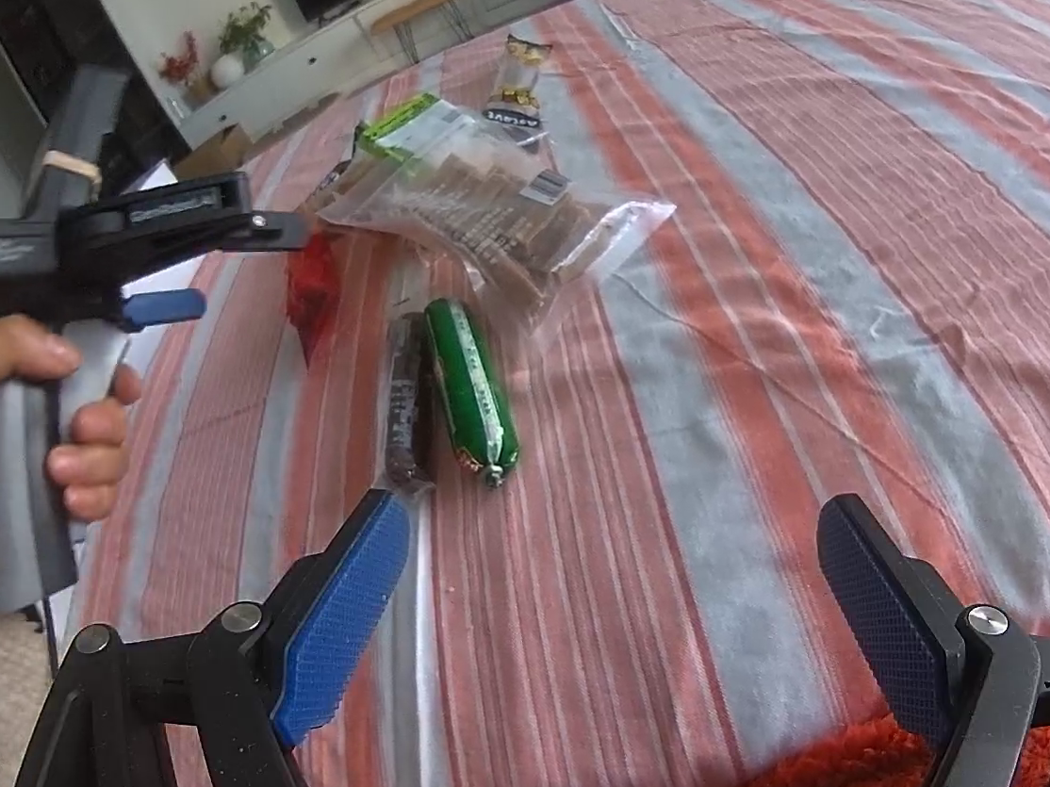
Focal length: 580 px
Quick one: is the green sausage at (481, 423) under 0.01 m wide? no
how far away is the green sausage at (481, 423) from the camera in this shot roughly 197 mm
